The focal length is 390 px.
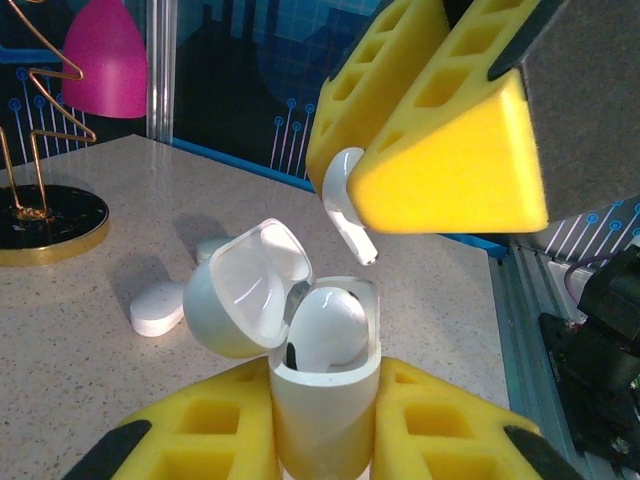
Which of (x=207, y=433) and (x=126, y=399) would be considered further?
(x=126, y=399)

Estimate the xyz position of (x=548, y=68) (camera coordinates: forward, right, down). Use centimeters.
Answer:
(6.5, 3.9, -2.9)

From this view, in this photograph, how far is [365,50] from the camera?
0.114 meters

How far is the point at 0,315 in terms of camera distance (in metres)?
0.334

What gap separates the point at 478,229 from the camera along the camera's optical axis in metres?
0.082

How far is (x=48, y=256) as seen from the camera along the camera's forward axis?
39.8cm

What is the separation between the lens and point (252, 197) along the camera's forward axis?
0.639 metres

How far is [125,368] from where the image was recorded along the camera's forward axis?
0.317 m

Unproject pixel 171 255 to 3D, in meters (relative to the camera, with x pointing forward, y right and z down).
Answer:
(0.460, -0.176, 0.019)

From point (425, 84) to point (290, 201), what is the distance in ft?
1.898

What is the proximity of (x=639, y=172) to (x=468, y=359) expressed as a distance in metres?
0.367

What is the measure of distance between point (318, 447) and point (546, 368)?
44.9 centimetres

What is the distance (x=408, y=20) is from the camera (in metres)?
0.103

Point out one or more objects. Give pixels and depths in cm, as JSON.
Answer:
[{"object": "upright case", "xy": [326, 399], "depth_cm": 6.5}]

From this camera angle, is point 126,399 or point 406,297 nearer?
point 126,399

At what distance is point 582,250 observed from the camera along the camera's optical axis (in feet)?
2.177

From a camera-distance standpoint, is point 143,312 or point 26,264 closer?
point 143,312
